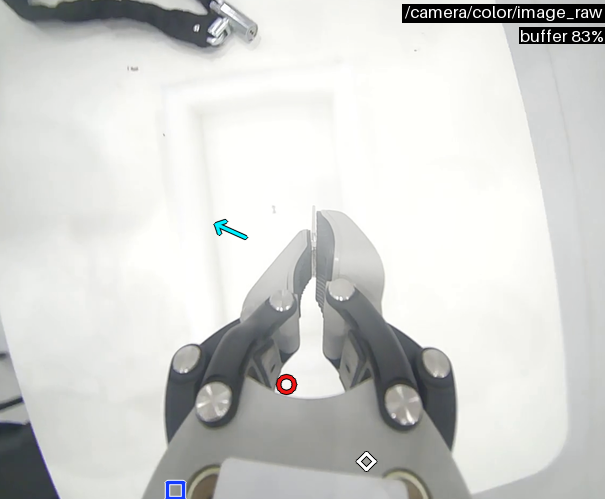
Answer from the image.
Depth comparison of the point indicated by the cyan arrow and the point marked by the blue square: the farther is the point indicated by the cyan arrow.
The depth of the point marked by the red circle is 243 millimetres.
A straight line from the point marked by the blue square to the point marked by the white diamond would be 37 millimetres long.
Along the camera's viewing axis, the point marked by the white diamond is 53 millimetres out.
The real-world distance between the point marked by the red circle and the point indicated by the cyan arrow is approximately 161 millimetres.
